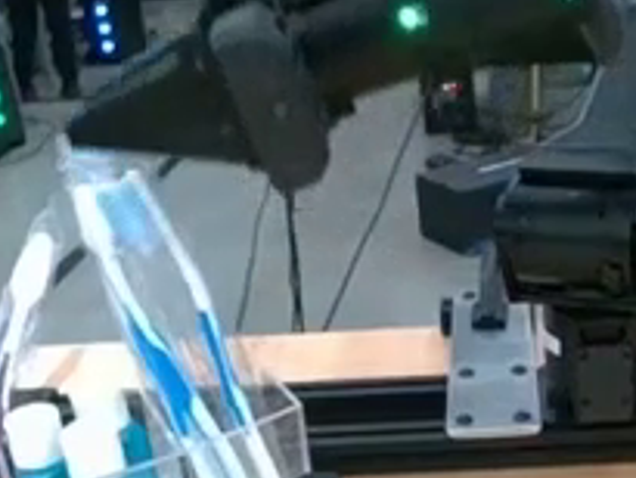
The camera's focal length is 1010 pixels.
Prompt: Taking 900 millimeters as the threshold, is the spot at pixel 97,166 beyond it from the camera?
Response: no

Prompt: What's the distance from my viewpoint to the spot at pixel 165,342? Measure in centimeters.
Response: 45.4 centimeters

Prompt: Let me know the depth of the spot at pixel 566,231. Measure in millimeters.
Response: 472 millimeters

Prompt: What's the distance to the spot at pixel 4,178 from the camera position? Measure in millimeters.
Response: 4561 millimeters

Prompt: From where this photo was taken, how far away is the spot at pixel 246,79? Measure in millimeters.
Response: 316 millimeters

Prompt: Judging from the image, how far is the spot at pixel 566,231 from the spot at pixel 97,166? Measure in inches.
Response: 8.4 inches

